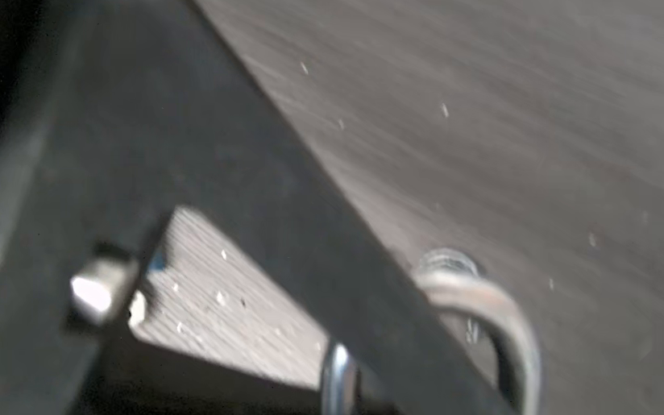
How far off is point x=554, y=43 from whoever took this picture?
8.7 inches
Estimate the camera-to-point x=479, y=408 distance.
2.7 inches
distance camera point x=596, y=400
7.5 inches
